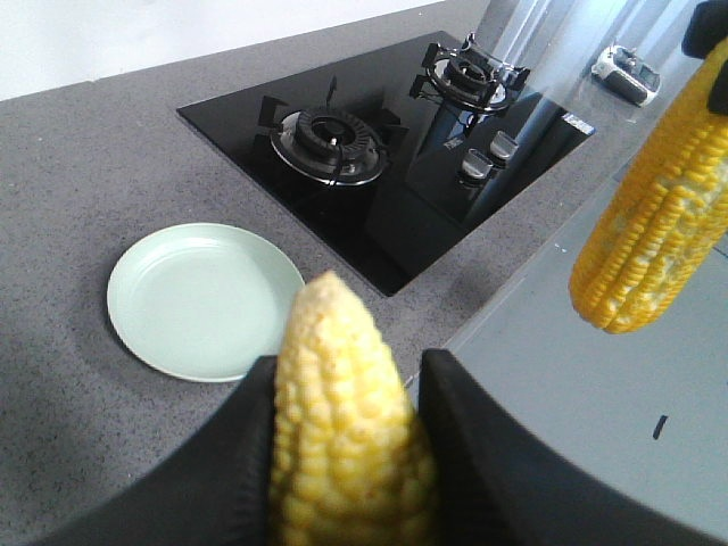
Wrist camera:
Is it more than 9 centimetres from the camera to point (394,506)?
nope
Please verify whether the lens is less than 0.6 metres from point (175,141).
nope
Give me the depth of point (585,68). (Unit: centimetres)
136.8 centimetres, roughly.
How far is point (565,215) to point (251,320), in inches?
I get 22.3 inches.
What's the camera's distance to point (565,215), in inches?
35.7 inches or so.
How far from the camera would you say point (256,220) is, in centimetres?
That's 69.0 centimetres.
